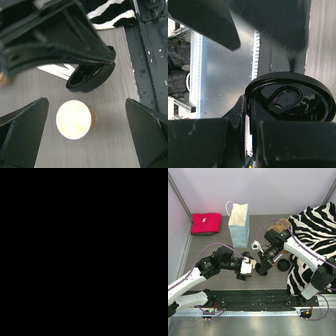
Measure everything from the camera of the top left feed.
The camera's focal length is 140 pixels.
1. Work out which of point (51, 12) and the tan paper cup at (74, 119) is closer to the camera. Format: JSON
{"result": "point (51, 12)"}
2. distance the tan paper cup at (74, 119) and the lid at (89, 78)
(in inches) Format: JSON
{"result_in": 7.3}
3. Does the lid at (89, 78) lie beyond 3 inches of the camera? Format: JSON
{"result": true}
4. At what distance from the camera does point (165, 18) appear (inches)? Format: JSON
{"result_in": 14.4}
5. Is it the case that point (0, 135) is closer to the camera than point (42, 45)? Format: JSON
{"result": true}
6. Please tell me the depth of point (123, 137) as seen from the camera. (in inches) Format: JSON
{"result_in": 13.9}
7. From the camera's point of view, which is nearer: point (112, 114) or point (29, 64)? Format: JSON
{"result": "point (29, 64)"}
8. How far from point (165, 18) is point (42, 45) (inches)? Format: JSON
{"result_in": 15.3}
